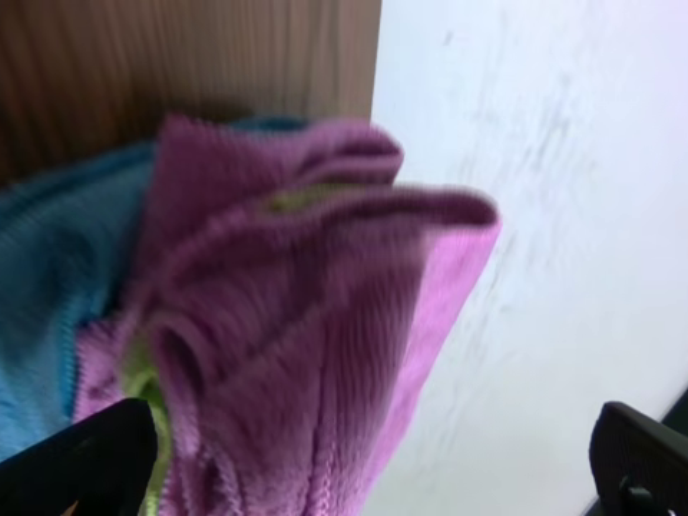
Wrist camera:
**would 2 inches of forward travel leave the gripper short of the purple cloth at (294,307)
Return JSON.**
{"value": false}

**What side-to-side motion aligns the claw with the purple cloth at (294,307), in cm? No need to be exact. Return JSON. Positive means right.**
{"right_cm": -2}

